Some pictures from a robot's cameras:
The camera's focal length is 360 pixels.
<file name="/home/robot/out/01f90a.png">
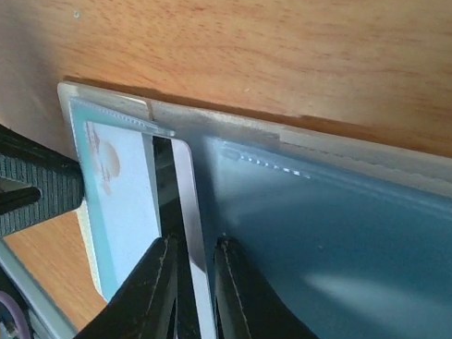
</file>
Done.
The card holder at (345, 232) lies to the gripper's right.
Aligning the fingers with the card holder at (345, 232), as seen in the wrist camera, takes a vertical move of 0.021 m up.
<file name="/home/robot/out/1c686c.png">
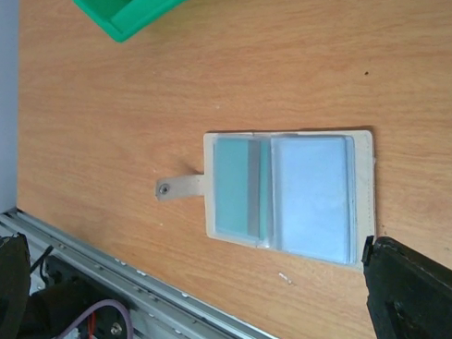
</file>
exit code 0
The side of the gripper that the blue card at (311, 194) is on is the right.
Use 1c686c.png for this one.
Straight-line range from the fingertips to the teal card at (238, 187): 0.241 m.
